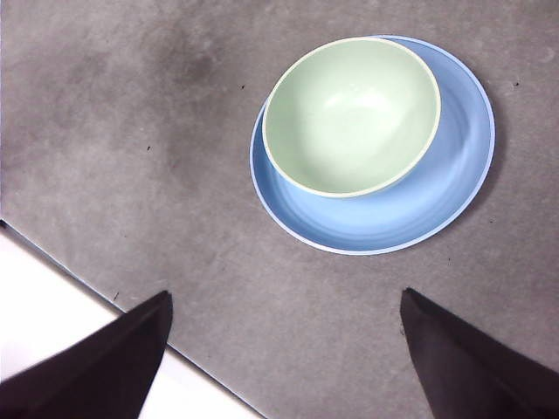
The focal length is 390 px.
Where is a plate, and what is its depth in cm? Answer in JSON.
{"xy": [387, 220], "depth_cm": 32.2}
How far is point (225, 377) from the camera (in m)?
0.329
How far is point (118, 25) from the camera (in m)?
0.506
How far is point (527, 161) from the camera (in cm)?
31.0
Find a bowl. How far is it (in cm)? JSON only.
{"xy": [352, 113], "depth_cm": 36.4}
